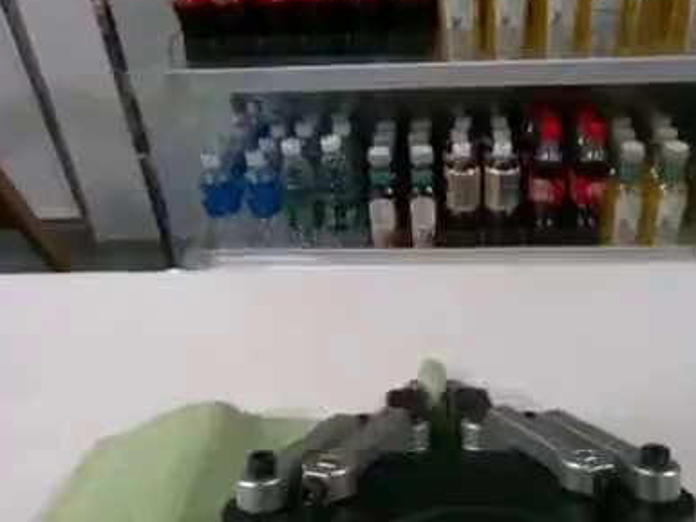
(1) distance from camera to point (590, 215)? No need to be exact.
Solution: That's 101 centimeters.
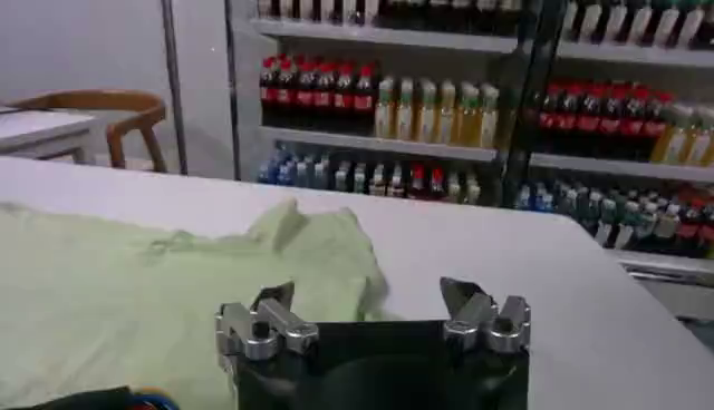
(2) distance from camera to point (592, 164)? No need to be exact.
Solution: That's 125 centimeters.
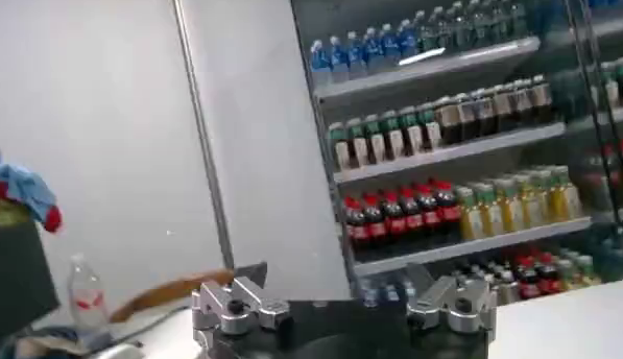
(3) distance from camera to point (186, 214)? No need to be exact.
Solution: That's 193 centimeters.
